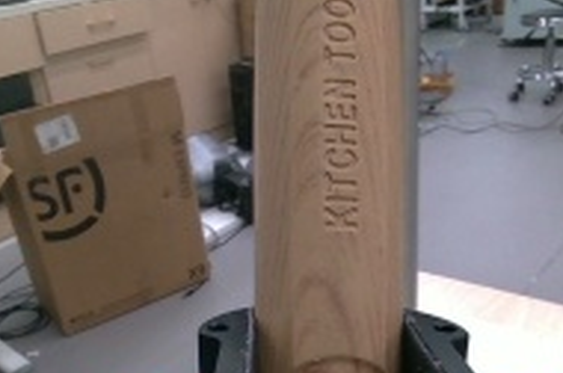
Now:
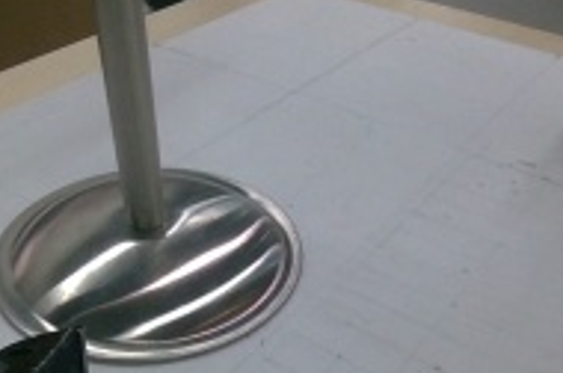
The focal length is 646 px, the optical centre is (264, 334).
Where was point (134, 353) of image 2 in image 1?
out of view
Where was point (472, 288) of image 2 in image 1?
out of view
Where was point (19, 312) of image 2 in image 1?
out of view
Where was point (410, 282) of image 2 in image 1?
out of view
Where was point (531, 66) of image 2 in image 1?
out of view
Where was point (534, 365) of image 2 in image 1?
out of view
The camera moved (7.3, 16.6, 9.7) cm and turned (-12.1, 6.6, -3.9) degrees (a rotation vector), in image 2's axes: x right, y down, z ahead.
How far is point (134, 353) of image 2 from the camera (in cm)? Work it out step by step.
Match in image 1: out of view, so can't triangulate
Estimated depth ≈ 26.4 cm
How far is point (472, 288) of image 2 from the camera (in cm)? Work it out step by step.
Match in image 1: out of view, so can't triangulate
Estimated depth ≈ 30.8 cm
